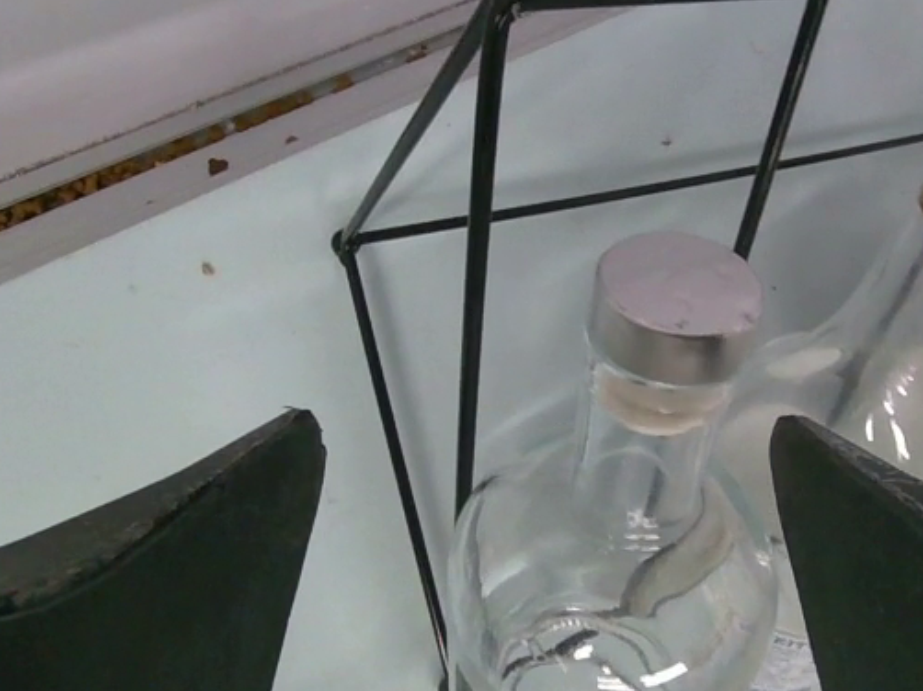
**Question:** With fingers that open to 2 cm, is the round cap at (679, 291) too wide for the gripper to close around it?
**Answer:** Yep

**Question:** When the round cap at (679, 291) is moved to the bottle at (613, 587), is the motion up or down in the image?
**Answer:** Down

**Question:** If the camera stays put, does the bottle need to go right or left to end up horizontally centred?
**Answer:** Left

